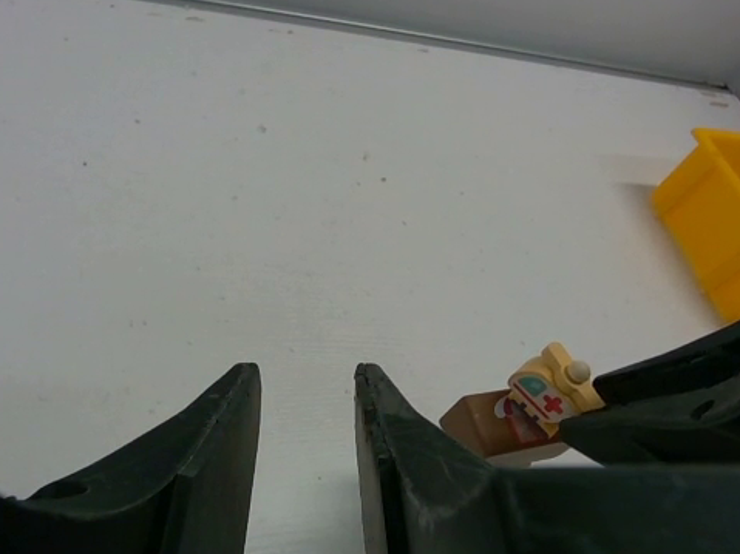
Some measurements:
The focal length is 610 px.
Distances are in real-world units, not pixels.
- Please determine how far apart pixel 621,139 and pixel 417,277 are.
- roughly 0.339 m
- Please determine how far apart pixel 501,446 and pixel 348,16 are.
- roughly 0.505 m
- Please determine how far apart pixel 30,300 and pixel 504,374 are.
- roughly 0.304 m
